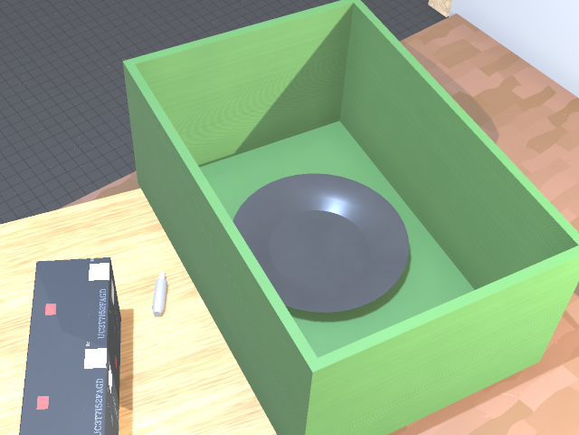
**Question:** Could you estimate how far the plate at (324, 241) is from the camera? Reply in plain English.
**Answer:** Estimated at 91.6 cm.

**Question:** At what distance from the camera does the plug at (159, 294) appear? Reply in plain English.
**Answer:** Maybe 85.5 cm.

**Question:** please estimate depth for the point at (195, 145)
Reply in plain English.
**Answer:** Somewhere near 95.6 cm.

